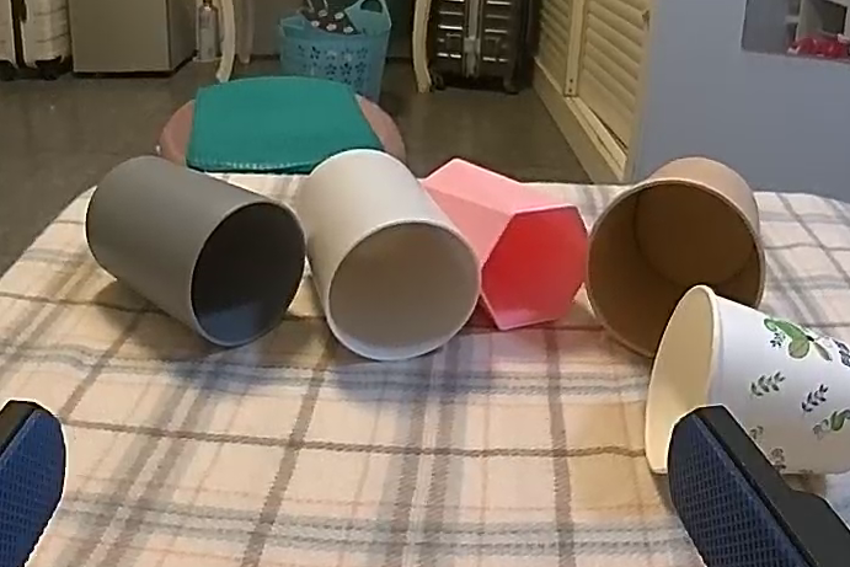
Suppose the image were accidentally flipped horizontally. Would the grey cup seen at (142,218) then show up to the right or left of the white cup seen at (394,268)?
right
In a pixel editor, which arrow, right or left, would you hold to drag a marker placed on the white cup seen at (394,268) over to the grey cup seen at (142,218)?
left
